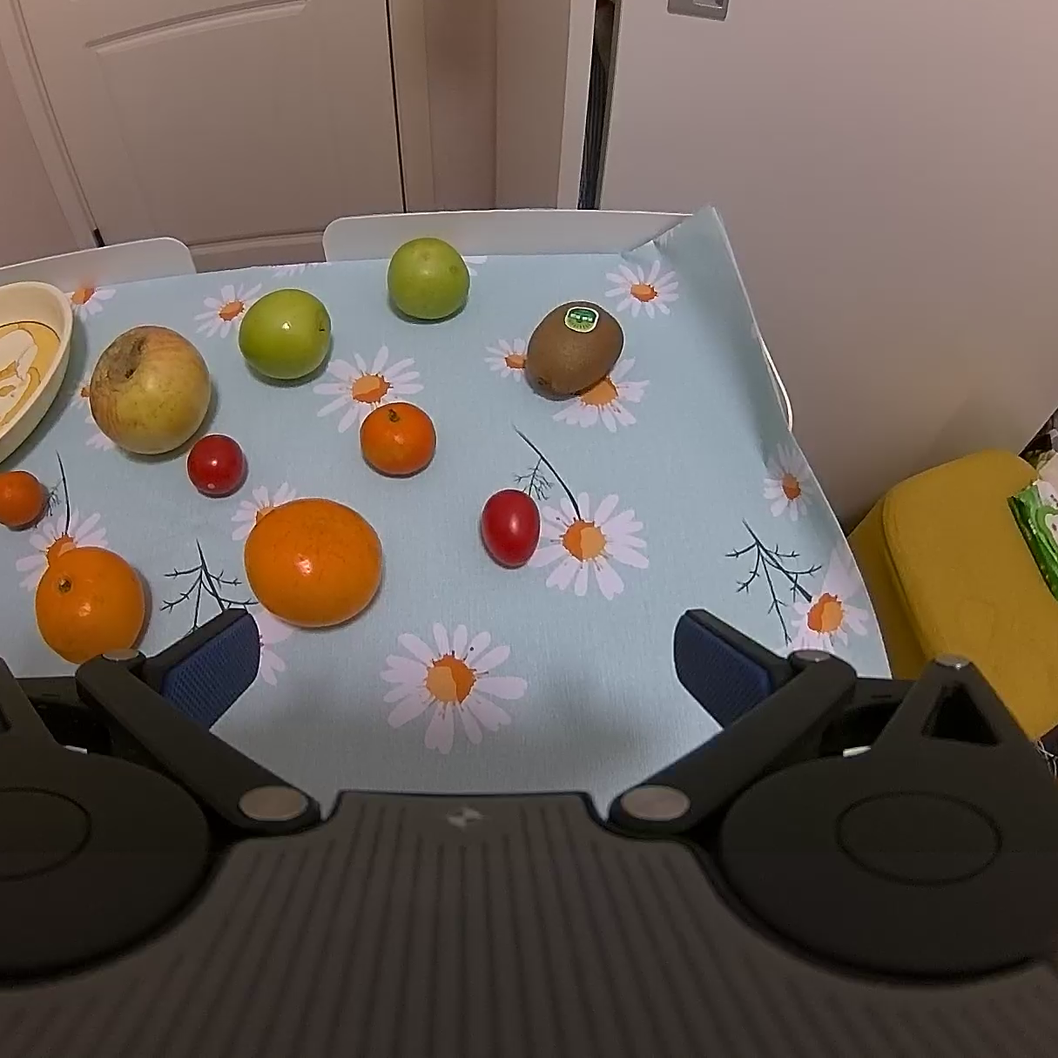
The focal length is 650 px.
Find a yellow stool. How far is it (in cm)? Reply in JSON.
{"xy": [953, 580], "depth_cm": 62.0}
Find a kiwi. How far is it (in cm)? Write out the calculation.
Pixel: (576, 344)
Endpoints: (534, 387), (608, 313)
Size in the image = sqrt((608 - 534)^2 + (387 - 313)^2) = 105 px
Actual size: about 6.2 cm
Distance = focal length * actual size / size in the image = 650 * 6.2 / 105 = 38.4 cm
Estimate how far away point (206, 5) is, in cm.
94.6
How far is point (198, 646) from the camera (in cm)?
10.7
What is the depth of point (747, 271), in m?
0.559
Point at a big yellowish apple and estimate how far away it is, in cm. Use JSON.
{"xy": [150, 383], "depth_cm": 31.6}
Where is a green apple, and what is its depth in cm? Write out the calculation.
Pixel: (286, 333)
Endpoints: (284, 289), (284, 380)
Size in the image = 380 - 289 = 91 px
Actual size: about 5.3 cm
Distance = focal length * actual size / size in the image = 650 * 5.3 / 91 = 37.9 cm
